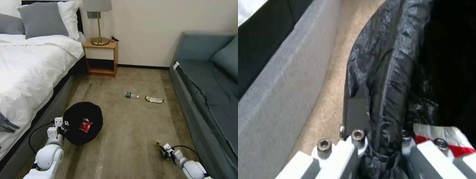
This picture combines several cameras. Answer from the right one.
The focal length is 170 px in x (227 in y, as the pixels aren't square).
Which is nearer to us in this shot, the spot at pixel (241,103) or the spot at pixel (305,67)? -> Between the spot at pixel (305,67) and the spot at pixel (241,103), the nearer to the camera turns out to be the spot at pixel (241,103).
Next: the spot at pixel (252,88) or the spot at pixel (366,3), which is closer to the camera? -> Comparing the spot at pixel (252,88) with the spot at pixel (366,3), the nearer to the camera is the spot at pixel (252,88).
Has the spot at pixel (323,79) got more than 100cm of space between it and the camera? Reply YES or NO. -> NO
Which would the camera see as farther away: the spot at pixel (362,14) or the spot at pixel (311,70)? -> Measured from the camera, the farther of the spot at pixel (362,14) and the spot at pixel (311,70) is the spot at pixel (362,14).
